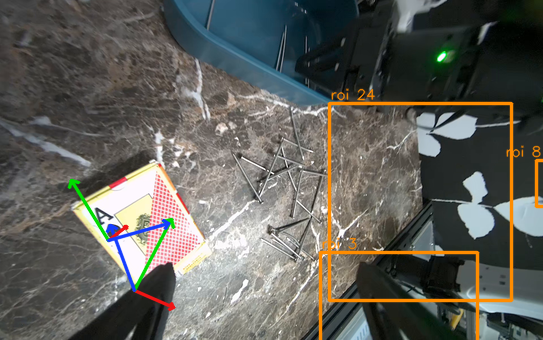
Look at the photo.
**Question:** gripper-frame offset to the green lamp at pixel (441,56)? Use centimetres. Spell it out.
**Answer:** Right by thirteen centimetres, up by nine centimetres, forward by ten centimetres.

